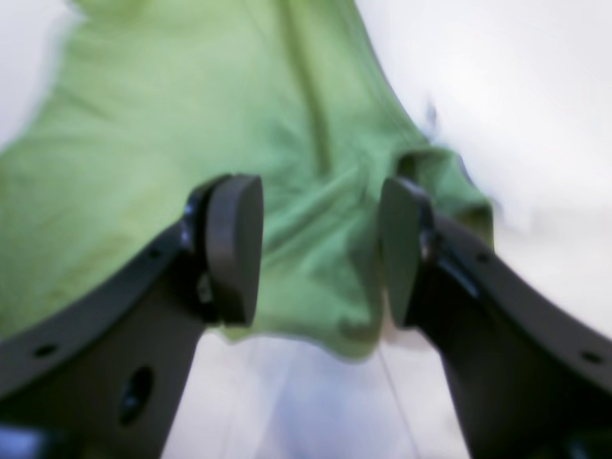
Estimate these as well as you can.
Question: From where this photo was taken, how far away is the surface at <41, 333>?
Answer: Approximately 0.061 meters.

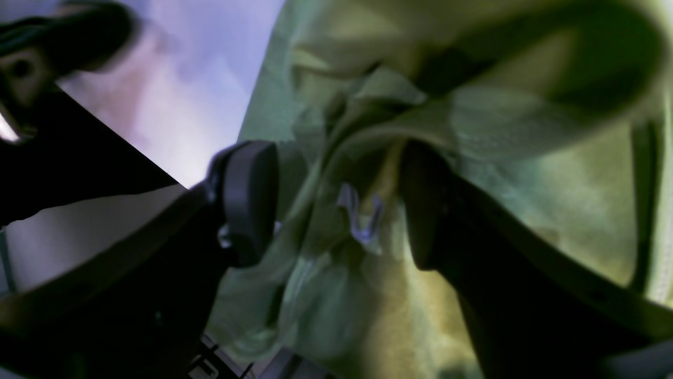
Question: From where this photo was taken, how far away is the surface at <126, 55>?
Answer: Approximately 0.213 meters.

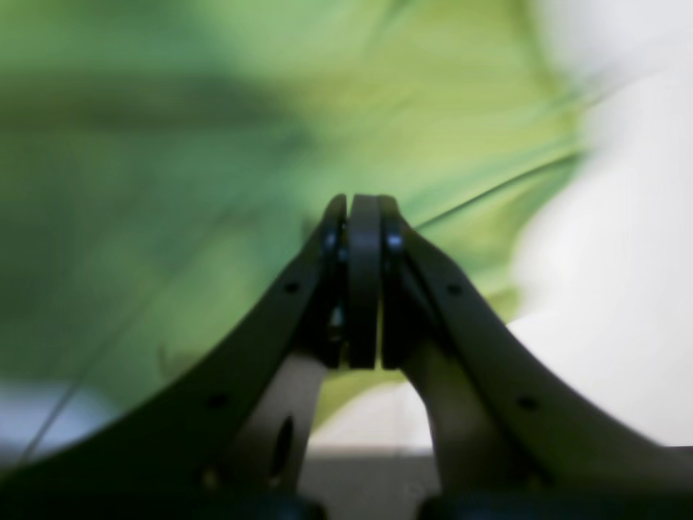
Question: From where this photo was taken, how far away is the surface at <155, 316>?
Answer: Approximately 0.205 meters.

